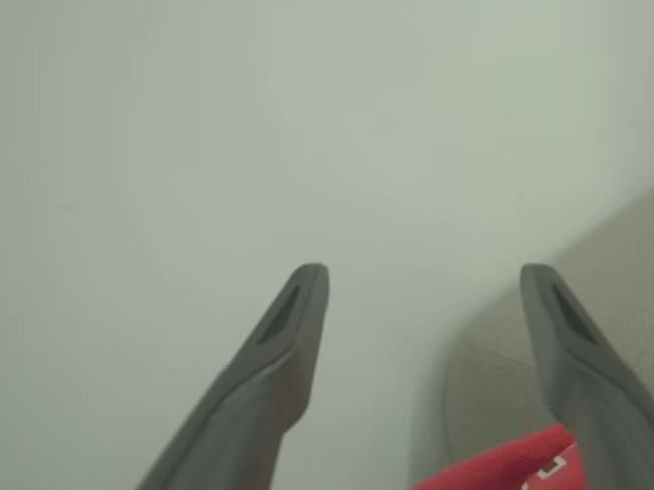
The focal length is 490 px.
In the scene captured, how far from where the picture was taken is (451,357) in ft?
2.339

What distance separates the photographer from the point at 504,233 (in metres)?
0.720

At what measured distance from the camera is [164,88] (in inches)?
17.91

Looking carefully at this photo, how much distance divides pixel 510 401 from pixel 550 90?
1.554 ft

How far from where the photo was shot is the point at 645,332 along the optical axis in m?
0.519

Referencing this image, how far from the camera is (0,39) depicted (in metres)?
0.394

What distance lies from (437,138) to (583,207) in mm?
384

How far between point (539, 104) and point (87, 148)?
23.60 inches

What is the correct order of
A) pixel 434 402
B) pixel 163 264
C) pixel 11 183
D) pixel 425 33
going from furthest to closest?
pixel 434 402 → pixel 425 33 → pixel 163 264 → pixel 11 183

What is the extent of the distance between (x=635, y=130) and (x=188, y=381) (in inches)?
35.25

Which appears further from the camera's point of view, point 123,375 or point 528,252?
point 528,252

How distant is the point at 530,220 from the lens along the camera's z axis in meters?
0.750

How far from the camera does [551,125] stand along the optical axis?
0.730m

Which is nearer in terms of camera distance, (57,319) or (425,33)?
(57,319)

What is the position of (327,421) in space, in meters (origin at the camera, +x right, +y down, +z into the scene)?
(0.004, 0.212, 0.619)

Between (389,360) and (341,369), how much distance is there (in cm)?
7.4

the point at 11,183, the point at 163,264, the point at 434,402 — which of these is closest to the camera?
the point at 11,183

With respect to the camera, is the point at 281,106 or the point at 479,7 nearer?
the point at 281,106

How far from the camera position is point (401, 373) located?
26.26 inches

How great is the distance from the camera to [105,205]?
1.486 ft

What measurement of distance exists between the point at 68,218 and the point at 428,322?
17.08 inches

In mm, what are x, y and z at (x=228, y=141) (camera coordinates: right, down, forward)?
(-90, -98, 491)

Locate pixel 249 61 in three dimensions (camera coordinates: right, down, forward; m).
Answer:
(-0.072, -0.174, 0.484)
